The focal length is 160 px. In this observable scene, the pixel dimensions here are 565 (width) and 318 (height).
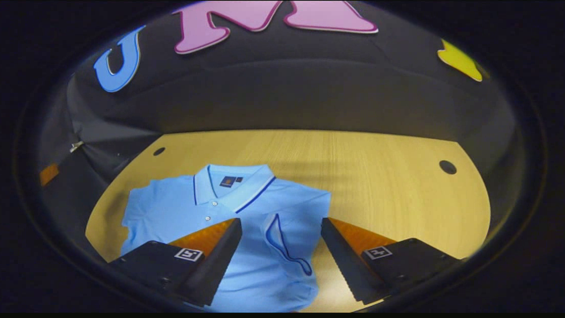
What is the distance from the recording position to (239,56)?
0.230m

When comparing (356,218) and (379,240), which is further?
(356,218)

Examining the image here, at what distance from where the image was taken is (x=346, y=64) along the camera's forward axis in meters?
0.216

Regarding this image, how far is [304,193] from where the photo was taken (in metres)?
0.255

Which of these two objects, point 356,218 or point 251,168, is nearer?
point 356,218

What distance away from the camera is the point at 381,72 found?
200mm

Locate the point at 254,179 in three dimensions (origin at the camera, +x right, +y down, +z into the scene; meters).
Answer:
(-0.052, 0.042, 0.285)

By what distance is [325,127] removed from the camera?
0.390m

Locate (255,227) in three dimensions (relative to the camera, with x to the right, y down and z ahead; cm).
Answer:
(-4.1, 11.7, 21.2)

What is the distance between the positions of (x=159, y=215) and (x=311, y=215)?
0.316m

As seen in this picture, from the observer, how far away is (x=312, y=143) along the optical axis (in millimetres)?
370

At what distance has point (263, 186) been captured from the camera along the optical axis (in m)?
0.273

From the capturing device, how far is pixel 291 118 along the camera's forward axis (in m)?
0.387

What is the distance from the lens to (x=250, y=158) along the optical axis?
13.80 inches

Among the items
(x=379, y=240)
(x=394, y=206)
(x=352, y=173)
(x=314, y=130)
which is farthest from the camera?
(x=314, y=130)

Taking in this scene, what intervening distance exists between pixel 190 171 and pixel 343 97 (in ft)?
1.346

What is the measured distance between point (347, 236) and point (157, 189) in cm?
41.4

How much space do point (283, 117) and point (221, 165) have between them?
0.204m

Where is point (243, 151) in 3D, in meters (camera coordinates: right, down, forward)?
(-0.097, -0.023, 0.374)

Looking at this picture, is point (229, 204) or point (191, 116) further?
point (191, 116)

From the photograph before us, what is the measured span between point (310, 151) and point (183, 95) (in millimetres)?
392

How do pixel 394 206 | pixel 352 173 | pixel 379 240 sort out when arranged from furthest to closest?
pixel 352 173 > pixel 394 206 > pixel 379 240

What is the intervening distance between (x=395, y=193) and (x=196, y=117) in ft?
1.893
